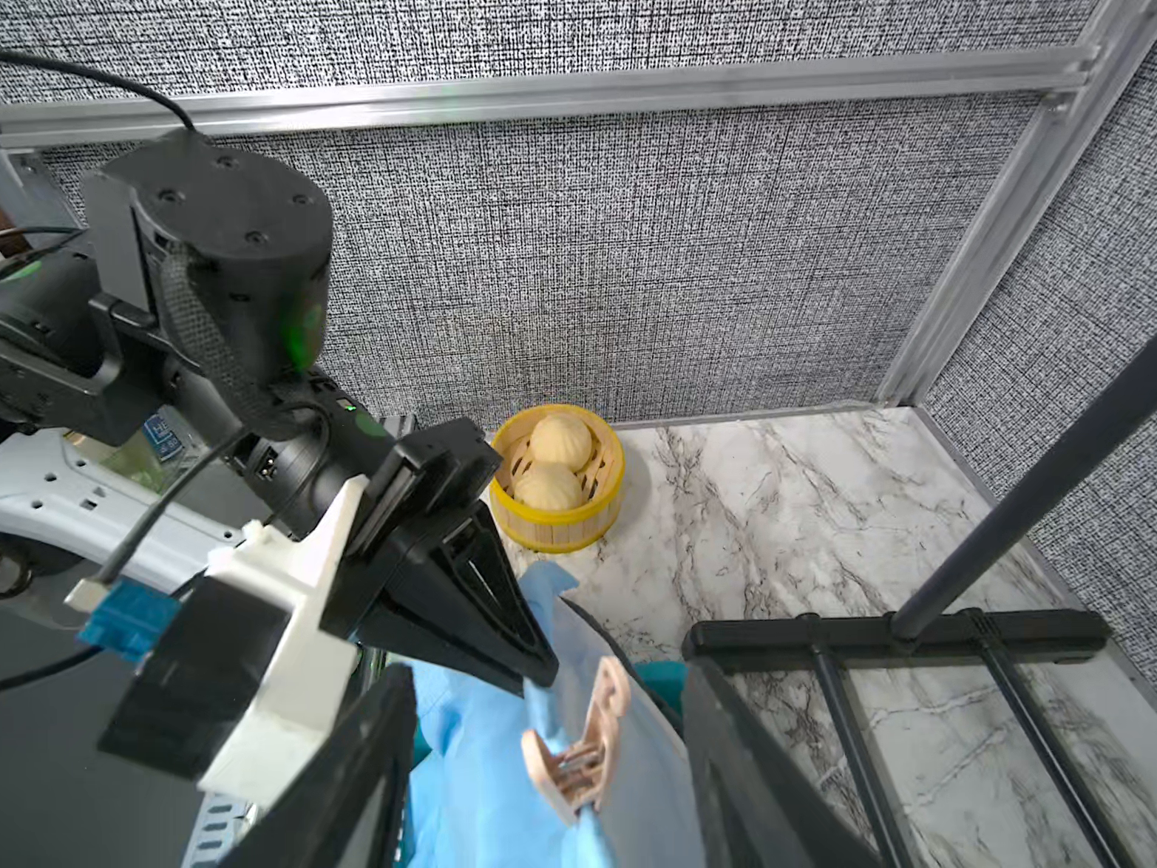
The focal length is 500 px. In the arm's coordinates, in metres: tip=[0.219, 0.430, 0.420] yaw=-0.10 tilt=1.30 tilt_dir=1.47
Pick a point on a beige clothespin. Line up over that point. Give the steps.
Beige clothespin: at (582, 748)
Going straight down, the gripper lands at: (555, 807)
Gap right in the image ≈ 0.009 m
Gap up in the image ≈ 0.015 m
Image right, in the arm's axes = (cos(yaw), sin(yaw)) = (cos(-0.10), sin(-0.10)) = (0.995, -0.100)
Image up, in the arm's axes = (-sin(yaw), cos(yaw)) = (0.100, 0.995)
Move = gap right * image right + gap up * image up = 0.009 * (0.995, -0.100) + 0.015 * (0.100, 0.995) = (0.010, 0.014) m
Goal = tip + move = (0.219, 0.430) + (0.010, 0.014) = (0.229, 0.444) m
Distance to move = sqrt(0.010^2 + 0.014^2) = 0.017 m
Lined up to begin with (within 0.02 m)? 0.017 < 0.02, so yes
